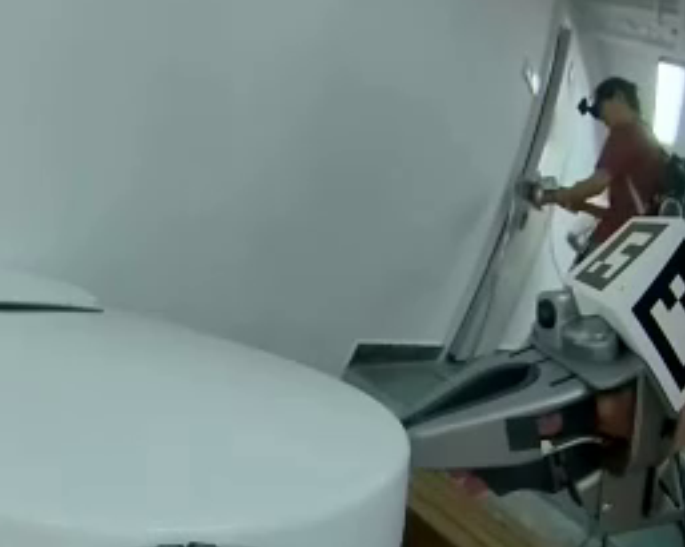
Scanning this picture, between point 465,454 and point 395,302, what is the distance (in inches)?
54.08

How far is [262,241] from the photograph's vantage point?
3.125ft

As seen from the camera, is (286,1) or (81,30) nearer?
(81,30)

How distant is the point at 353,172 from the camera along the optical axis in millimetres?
1135

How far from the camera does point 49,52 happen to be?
48.7 cm

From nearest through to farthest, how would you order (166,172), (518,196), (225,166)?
(166,172) < (225,166) < (518,196)

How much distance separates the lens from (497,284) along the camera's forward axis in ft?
7.382

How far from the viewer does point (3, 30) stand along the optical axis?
423 mm

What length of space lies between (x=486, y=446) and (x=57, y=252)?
683mm

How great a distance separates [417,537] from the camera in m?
0.865

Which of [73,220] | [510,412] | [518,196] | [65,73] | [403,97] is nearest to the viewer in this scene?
[510,412]

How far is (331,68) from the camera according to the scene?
3.166 feet

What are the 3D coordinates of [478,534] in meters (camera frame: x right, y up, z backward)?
(0.371, -0.606, -0.902)

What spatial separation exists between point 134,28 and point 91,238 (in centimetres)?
38.1

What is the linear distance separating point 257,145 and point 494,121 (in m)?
1.260

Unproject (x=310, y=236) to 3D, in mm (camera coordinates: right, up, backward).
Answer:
(-80, 98, -1080)

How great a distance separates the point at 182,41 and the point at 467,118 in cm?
117.3

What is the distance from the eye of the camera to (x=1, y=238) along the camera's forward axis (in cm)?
49.2

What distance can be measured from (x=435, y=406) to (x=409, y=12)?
120.4cm

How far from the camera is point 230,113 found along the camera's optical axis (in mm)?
786

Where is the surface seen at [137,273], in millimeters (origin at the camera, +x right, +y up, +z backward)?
(-392, 9, -716)

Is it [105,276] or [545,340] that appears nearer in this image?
[545,340]
